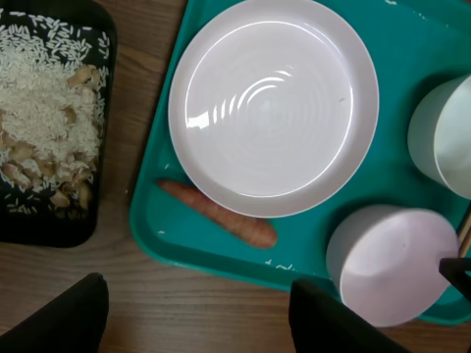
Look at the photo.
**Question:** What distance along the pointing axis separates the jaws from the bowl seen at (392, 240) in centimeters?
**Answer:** To be level with the bowl seen at (392, 240), the gripper must still advance 18.1 centimetres.

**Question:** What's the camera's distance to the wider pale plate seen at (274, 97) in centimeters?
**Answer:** Looking through the camera, the wider pale plate is about 28.6 centimetres away.

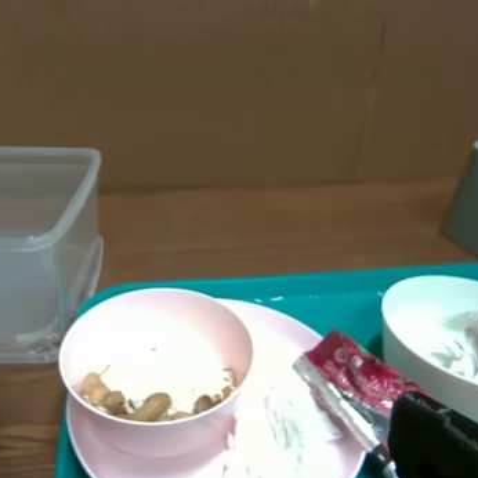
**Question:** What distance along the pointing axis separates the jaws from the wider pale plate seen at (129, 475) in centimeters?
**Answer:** To be level with the wider pale plate, the gripper must still advance 9.9 centimetres.

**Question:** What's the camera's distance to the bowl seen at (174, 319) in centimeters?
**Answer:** Looking through the camera, the bowl seen at (174, 319) is about 33.4 centimetres away.

